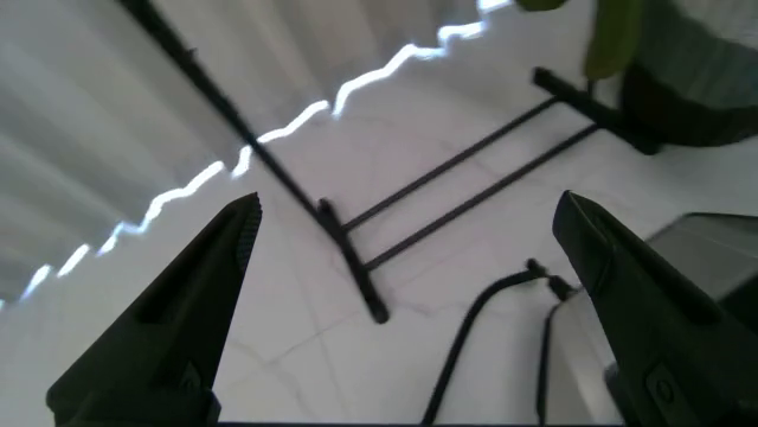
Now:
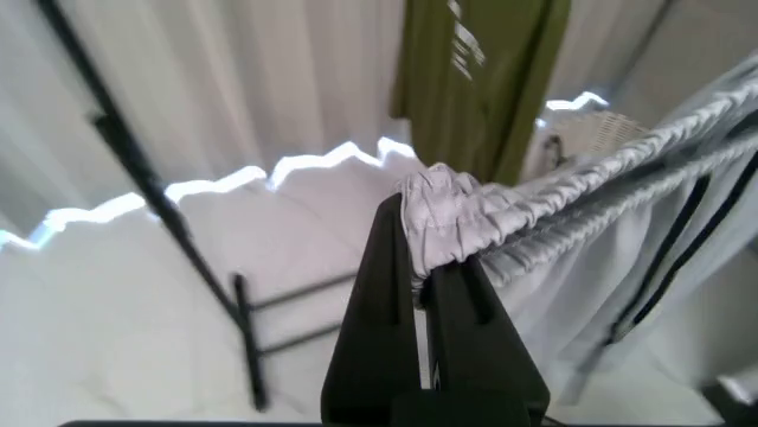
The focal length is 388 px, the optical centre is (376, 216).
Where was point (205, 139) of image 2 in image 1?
[257, 81]
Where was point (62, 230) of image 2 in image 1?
[160, 211]
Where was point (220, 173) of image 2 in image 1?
[286, 117]
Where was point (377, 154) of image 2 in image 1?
[438, 44]
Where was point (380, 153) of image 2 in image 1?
[441, 42]
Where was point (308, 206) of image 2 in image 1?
[379, 119]
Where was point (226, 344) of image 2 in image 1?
[331, 268]
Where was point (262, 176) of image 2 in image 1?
[324, 107]
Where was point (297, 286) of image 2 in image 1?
[389, 196]
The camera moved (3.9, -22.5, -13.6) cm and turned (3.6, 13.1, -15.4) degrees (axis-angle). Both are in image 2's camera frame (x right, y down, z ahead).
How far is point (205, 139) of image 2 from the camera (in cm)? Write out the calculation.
Match in image 1: (257, 81)
Lens distortion: small
With the camera's turn undone = (257, 81) rotated by (-3.6, -13.1, 15.4) degrees = (198, 56)
Disparity in y = 56 − 139 = -83 px
Pixels from centre = 56 − 216 = -160 px
Depth = (focal length × move down − pixels from centre × move ahead) ÷ disparity = (388 × (-22.5) − (-160) × (-13.6)) ÷ (-83) = (-8730 − 2176) ÷ (-83) = -10906 ÷ (-83) = 131.4 cm
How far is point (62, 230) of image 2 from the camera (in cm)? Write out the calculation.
Match in image 1: (160, 211)
Lens distortion: small
With the camera's turn undone = (160, 211) rotated by (-3.6, -13.1, 15.4) degrees = (34, 156)
Disparity in y = 156 − 230 = -74 px
Pixels from centre = 156 − 216 = -60 px
Depth = (focal length × move down − pixels from centre × move ahead) ÷ disparity = (388 × (-22.5) − (-60) × (-13.6)) ÷ (-74) = (-8730 − 816) ÷ (-74) = -9546 ÷ (-74) = 129.0 cm
